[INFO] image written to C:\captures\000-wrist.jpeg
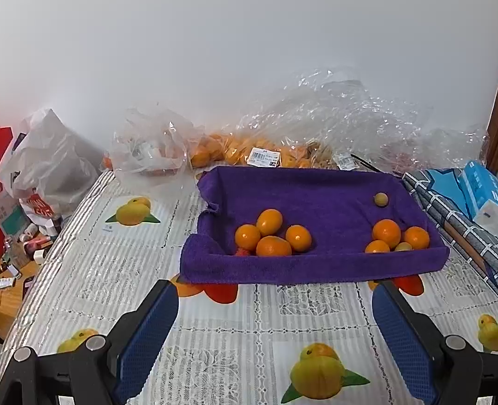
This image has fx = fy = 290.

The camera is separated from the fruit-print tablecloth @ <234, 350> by 0.26 m.
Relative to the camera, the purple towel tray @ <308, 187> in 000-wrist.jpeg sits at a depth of 0.49 m.
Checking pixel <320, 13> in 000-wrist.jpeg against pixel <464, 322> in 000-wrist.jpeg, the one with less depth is pixel <464, 322> in 000-wrist.jpeg.
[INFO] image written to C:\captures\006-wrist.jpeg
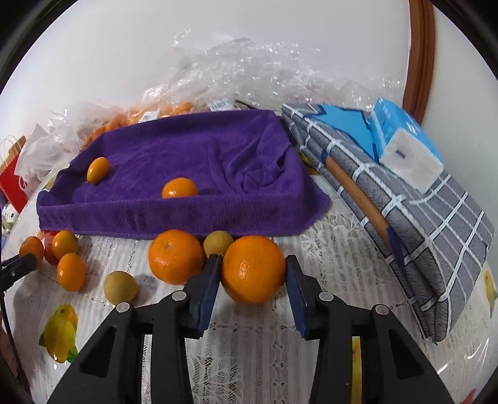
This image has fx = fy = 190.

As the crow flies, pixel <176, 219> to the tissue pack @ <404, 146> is 0.24 m.
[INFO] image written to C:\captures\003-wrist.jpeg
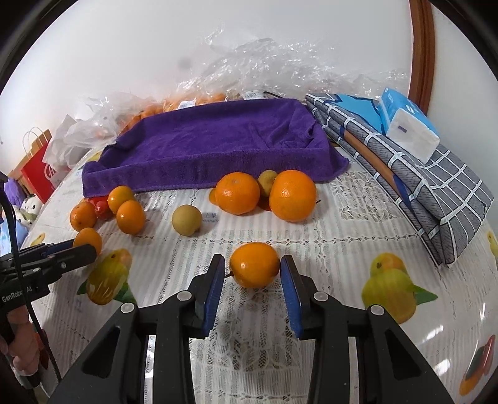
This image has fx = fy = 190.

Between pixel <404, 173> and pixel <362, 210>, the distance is 0.06 m.
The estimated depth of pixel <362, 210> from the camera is 0.17 m.
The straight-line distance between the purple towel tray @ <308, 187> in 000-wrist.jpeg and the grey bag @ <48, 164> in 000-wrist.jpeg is 0.52 m.
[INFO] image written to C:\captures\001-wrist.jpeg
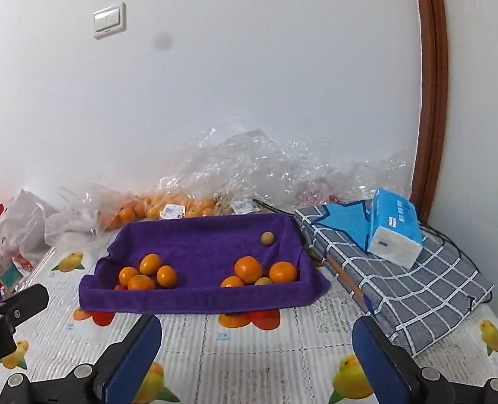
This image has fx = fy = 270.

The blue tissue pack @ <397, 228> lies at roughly 0.37 m from the camera.
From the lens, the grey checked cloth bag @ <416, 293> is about 0.32 m away.
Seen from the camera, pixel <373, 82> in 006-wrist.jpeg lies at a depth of 0.33 m.
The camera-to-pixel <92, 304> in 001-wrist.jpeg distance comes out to 0.33 m.
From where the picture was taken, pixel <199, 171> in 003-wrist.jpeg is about 0.19 m away.
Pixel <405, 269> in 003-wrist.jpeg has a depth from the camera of 0.12 m.
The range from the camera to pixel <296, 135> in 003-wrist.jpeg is 0.23 m.
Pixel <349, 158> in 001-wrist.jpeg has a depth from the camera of 0.64 m.
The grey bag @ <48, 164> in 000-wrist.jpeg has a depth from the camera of 0.48 m.
